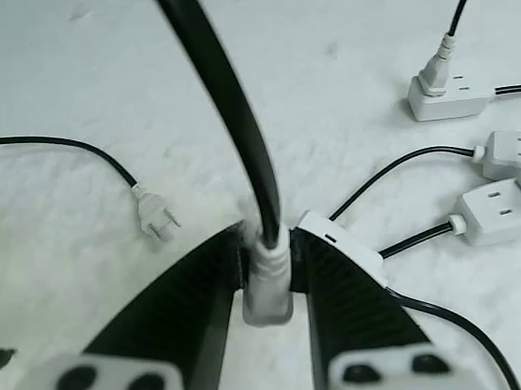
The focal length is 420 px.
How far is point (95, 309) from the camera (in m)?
0.243
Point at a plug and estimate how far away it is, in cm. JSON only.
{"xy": [157, 219], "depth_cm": 26.6}
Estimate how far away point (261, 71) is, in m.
0.354
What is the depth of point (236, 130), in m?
0.086
